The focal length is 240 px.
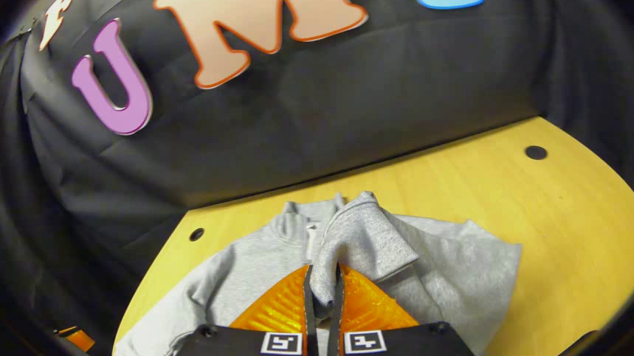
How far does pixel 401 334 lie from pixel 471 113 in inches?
23.17

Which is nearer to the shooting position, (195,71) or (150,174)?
(195,71)

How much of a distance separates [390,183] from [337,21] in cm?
39.9

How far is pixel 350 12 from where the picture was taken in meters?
0.350

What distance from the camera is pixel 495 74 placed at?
408mm

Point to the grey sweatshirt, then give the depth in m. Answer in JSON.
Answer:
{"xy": [236, 271], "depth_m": 0.402}

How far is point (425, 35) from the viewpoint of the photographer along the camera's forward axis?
373 mm

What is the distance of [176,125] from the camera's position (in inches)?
18.48

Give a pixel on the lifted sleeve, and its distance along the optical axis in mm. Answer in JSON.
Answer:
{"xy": [362, 242], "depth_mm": 158}

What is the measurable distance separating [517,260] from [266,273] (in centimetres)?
38.4

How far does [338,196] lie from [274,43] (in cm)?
37.6

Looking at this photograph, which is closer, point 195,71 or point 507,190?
point 507,190

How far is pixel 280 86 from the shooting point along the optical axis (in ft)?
1.461

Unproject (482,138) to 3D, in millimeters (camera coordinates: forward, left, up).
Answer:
(487, -419, 107)

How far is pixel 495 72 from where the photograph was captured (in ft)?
1.324

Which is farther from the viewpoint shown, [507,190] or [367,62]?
[367,62]

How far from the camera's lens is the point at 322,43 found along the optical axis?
393 millimetres

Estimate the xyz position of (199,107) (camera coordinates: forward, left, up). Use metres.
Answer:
(0.460, 0.264, 0.175)

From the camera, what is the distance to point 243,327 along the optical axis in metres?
0.072
